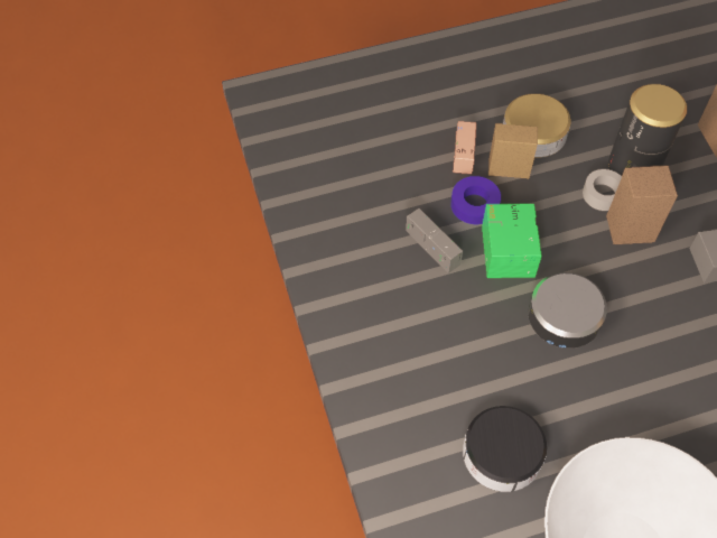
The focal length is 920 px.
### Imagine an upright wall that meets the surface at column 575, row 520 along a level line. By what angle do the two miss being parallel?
39 degrees

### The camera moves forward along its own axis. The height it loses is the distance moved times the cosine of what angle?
32 degrees

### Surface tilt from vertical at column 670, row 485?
33 degrees

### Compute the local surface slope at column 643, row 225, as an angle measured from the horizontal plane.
90 degrees

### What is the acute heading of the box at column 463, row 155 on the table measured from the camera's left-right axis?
83 degrees

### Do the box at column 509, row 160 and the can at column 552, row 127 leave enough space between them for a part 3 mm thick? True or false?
true

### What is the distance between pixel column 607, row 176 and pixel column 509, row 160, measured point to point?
127 mm

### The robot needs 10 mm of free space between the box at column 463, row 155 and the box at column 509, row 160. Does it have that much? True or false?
true

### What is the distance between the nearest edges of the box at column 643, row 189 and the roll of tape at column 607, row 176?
8 mm

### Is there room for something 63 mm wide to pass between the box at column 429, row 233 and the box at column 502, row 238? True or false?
false

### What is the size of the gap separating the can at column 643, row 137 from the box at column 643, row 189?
41 mm

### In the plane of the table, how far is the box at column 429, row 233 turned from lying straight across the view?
51 degrees

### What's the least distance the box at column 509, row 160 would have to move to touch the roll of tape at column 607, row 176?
69 mm

